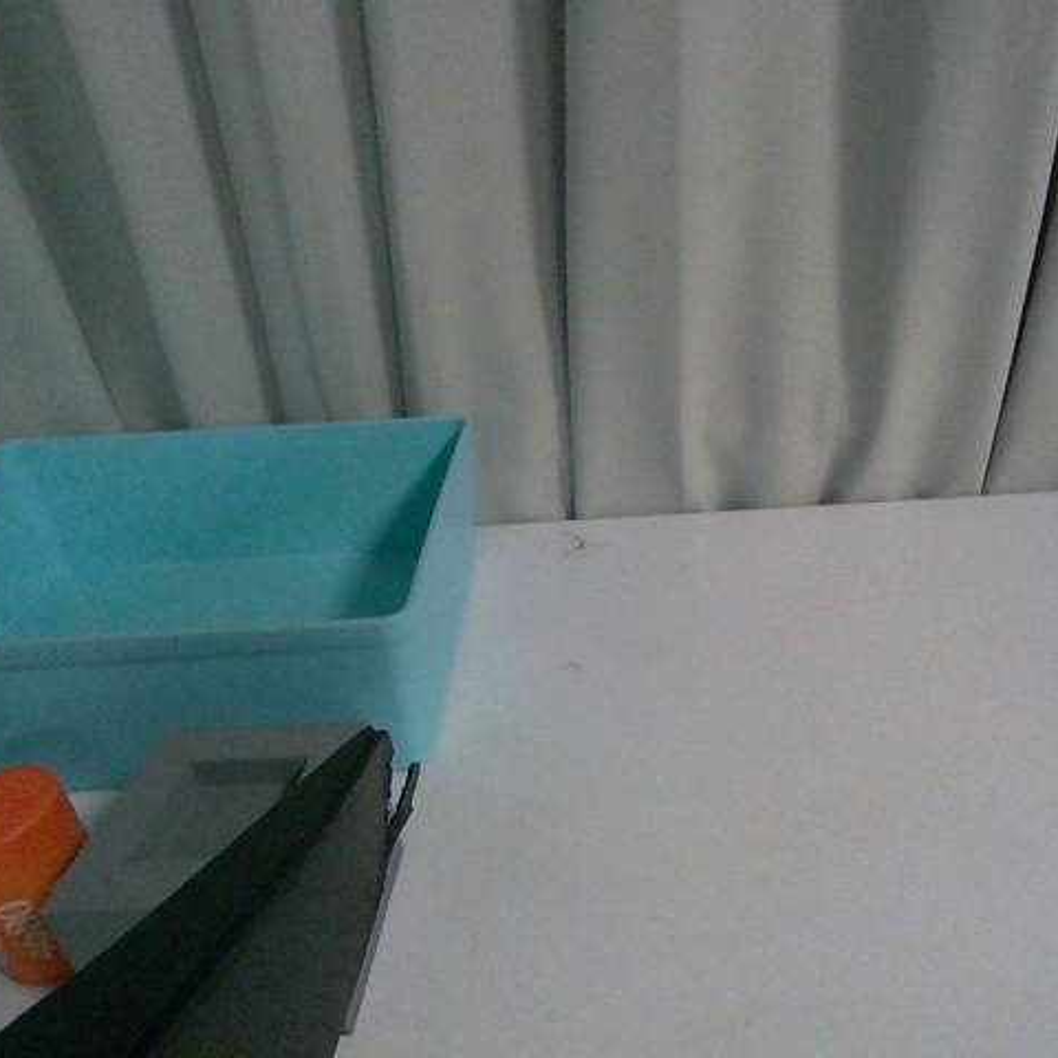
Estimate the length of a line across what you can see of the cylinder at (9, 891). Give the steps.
Physical span: about 8.8 cm
Edges: (9, 768), (9, 977)
Span in the image = 977 - 768 = 209 px
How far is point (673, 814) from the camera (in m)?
0.43
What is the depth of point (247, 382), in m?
0.60
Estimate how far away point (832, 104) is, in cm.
52.9
